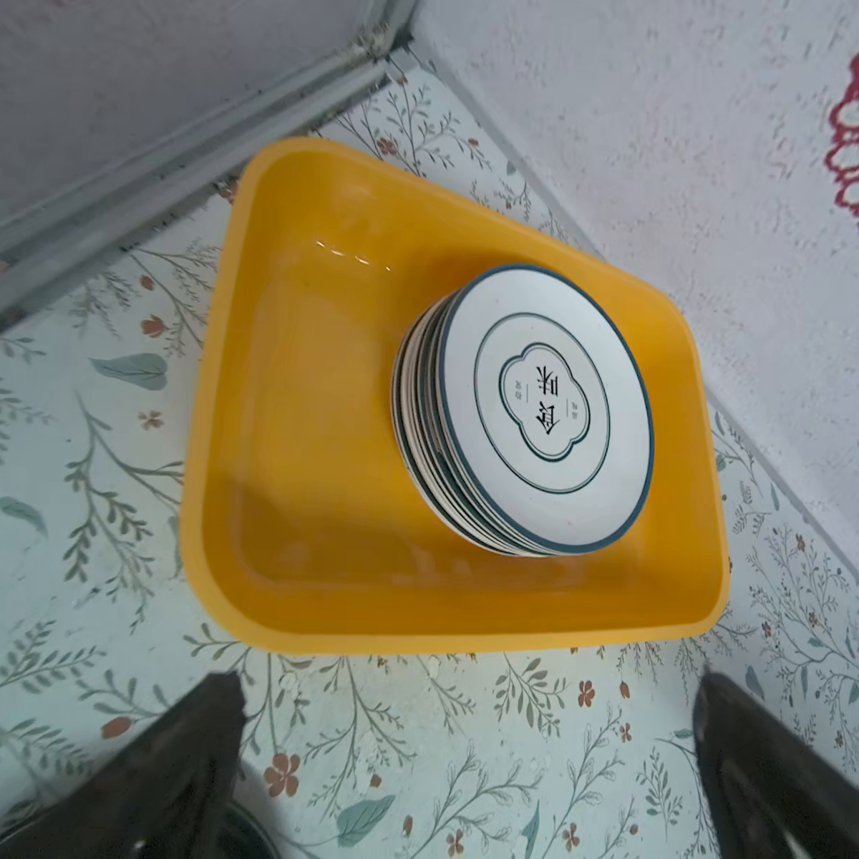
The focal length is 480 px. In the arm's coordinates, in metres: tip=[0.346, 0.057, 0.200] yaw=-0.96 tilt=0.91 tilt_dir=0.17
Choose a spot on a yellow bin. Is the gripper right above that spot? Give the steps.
Yellow bin: at (323, 559)
Spot straight below the gripper: (314, 652)
Offset right in the picture ≈ 0.017 m
Offset up in the picture ≈ 0.040 m
Picture right, in the arm's axes = (cos(yaw), sin(yaw)) = (cos(-0.96), sin(-0.96)) = (0.574, -0.819)
Picture up, in the arm's axes = (-sin(yaw), cos(yaw)) = (0.819, 0.574)
Move = offset right * picture right + offset up * picture up = 0.017 * (0.574, -0.819) + 0.040 * (0.819, 0.574) = (0.043, 0.009) m
Target = tip + move = (0.346, 0.057) + (0.043, 0.009) = (0.389, 0.066) m
Distance to move = sqrt(0.043^2 + 0.009^2) = 0.044 m
Lined up (within 0.02 m)? 0.044 >= 0.02, so no
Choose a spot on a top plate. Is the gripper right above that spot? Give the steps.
Top plate: at (542, 389)
Spot straight below the gripper: (314, 652)
Offset right in the picture ≈ 0.140 m
Offset up in the picture ≈ 0.145 m
Picture right, in the arm's axes = (cos(yaw), sin(yaw)) = (cos(-0.96), sin(-0.96)) = (0.574, -0.819)
Picture up, in the arm's axes = (-sin(yaw), cos(yaw)) = (0.819, 0.574)
Move = offset right * picture right + offset up * picture up = 0.140 * (0.574, -0.819) + 0.145 * (0.819, 0.574) = (0.199, -0.031) m
Target = tip + move = (0.346, 0.057) + (0.199, -0.031) = (0.545, 0.026) m
Distance to move = sqrt(0.199^2 + (-0.031)^2) = 0.201 m
Lined up (within 0.02 m)? 0.201 >= 0.02, so no
